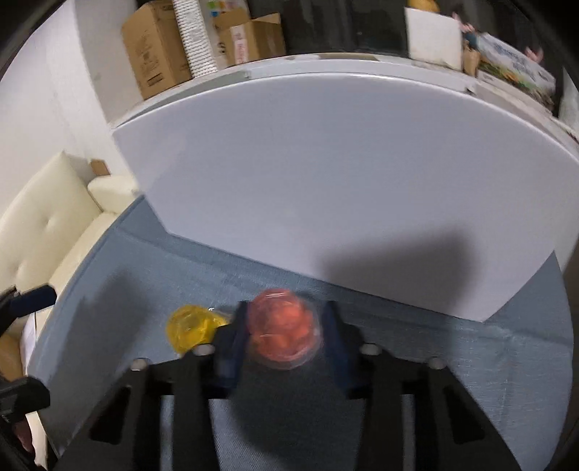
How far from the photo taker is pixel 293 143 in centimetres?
6.9

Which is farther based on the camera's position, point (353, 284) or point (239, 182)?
point (353, 284)

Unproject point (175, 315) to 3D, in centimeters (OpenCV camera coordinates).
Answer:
(-6.0, 3.5, 10.8)

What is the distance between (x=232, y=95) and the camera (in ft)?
0.20

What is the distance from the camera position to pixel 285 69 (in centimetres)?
19.9

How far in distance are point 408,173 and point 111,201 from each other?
3.437 ft

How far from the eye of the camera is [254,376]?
0.359ft

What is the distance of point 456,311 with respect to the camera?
98mm

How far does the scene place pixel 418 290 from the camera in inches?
3.97

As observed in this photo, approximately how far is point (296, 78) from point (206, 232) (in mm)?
126

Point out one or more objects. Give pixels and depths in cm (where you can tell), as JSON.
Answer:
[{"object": "cream sofa", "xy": [47, 232]}, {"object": "pink jelly cup", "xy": [284, 332], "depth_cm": 10.9}]

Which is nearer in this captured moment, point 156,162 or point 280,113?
point 280,113

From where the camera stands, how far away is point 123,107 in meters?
0.53

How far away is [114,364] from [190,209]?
0.443 ft

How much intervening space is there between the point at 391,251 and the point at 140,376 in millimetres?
111

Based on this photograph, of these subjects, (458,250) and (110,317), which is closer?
(458,250)

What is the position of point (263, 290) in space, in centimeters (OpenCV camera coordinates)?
(-1.5, 2.6, 14.5)

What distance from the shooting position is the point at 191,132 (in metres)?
0.08
